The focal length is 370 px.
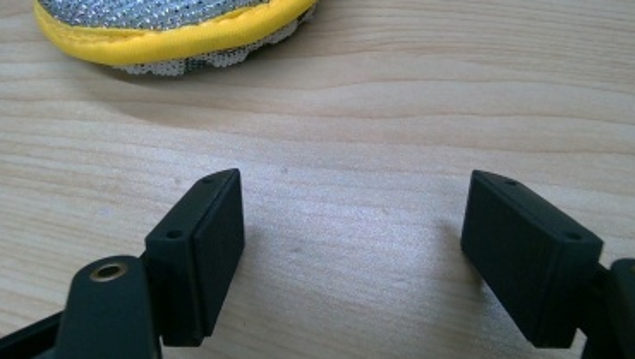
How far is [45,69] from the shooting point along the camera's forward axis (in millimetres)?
140

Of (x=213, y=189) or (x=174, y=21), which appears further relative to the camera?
(x=174, y=21)

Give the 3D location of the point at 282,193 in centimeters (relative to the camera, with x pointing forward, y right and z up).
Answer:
(11.4, -1.1, -0.4)

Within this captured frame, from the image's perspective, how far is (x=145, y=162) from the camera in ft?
0.393

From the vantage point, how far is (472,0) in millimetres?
159

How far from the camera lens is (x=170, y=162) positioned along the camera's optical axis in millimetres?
120

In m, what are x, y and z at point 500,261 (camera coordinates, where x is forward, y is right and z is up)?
(0.078, 0.039, -0.018)

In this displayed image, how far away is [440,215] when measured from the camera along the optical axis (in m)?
0.110

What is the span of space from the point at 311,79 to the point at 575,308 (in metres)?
0.105

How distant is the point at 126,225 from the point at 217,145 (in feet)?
0.120

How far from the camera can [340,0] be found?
15.9 cm

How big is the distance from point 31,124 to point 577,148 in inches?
7.26

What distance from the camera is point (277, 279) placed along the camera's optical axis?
0.101m

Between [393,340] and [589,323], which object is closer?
[589,323]

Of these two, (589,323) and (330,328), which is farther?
(330,328)

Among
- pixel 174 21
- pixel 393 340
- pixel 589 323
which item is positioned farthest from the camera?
pixel 174 21

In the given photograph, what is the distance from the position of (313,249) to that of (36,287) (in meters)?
0.075

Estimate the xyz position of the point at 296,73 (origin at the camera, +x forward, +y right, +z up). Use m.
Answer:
(0.138, -0.008, 0.039)

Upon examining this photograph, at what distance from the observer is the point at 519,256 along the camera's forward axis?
0.238 ft

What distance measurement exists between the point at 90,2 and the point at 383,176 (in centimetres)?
10.7

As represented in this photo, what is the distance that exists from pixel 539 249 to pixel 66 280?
11.6 cm

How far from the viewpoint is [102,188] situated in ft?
0.379

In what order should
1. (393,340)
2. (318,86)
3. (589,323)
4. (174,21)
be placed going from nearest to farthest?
(589,323) < (393,340) < (174,21) < (318,86)
